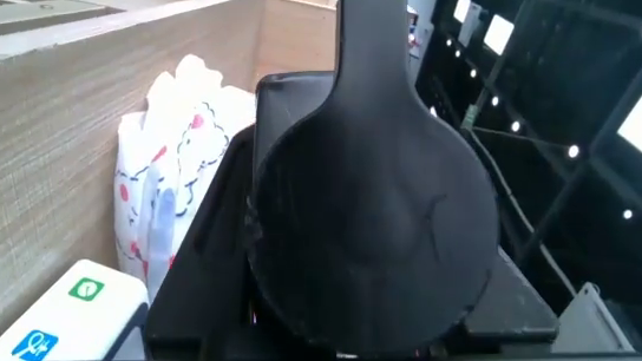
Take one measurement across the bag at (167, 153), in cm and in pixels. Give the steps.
Actual size ≈ 18.3 cm
Edge pixels: (116, 244), (214, 71)
Apparent size = √((214 - 116)² + (244 - 71)²) = 199 px
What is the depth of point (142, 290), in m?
0.273
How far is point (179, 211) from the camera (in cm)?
29.3
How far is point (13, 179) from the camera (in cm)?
20.2
